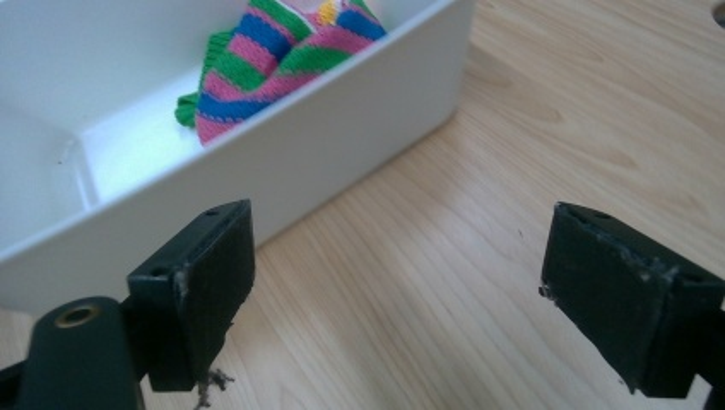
[request] Is pixel [173, 24] nearer to the camera than pixel [306, 340], or the other way round?
[reply] Pixel [306, 340].
[request] What's the spatial distance between pixel [173, 24] and pixel [84, 103], in cm? Round it.
[reply] Approximately 9 cm.
[request] Let me know the depth of pixel [643, 127]. I need it in cm. Round it.
[reply] Approximately 22 cm.
[request] Quick one: depth of pixel [677, 385], in cm? Round it.
[reply] Approximately 7 cm.
